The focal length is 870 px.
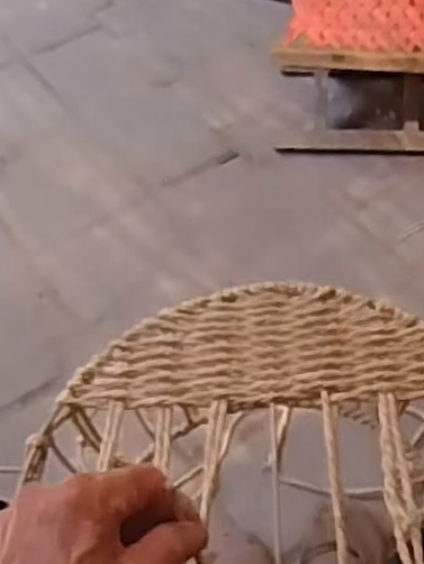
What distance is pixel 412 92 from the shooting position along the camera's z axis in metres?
1.38

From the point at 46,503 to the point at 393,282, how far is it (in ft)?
2.86

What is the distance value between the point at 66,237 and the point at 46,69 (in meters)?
0.41

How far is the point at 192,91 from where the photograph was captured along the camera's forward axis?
4.803ft

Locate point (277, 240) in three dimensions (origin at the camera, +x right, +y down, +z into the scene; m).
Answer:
(0.096, -0.060, 1.272)

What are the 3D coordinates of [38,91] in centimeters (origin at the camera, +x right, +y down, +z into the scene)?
(-28.4, -31.6, 149.9)

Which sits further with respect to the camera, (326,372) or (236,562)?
(236,562)

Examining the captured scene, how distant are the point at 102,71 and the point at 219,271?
0.49m

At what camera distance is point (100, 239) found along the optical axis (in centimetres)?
126.5

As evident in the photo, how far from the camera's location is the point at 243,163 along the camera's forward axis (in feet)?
4.48

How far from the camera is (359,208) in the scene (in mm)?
1303

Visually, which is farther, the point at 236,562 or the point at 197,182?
the point at 197,182

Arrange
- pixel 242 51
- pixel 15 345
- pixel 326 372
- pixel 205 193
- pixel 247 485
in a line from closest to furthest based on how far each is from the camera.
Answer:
pixel 326 372, pixel 247 485, pixel 15 345, pixel 205 193, pixel 242 51

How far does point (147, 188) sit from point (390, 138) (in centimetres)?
38.3

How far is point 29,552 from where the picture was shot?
0.36 m

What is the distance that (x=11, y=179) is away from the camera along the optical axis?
1355 millimetres

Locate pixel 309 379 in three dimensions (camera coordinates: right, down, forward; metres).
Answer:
(0.057, 0.056, 0.502)

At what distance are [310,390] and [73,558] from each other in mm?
189

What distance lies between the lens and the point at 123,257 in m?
1.24

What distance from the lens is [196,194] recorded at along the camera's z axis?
132.5 cm

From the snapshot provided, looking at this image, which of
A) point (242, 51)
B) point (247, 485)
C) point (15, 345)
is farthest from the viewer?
point (242, 51)

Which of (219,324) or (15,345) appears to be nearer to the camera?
(219,324)

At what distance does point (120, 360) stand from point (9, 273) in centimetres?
75.2
